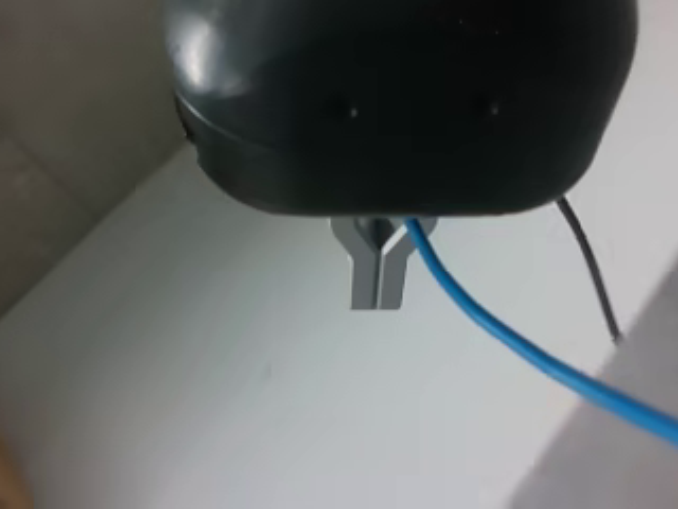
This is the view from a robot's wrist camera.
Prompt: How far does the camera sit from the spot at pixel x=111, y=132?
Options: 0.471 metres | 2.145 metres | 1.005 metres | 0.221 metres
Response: 2.145 metres

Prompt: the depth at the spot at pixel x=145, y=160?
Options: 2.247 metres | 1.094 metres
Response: 2.247 metres

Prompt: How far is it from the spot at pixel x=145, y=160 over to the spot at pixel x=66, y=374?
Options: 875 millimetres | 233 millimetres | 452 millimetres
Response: 875 millimetres

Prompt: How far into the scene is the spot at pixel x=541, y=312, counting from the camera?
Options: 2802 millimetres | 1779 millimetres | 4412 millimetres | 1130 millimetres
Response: 1130 millimetres

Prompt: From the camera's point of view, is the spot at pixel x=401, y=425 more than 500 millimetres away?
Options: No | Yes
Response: Yes

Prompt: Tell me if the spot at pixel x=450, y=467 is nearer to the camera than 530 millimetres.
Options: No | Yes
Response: No

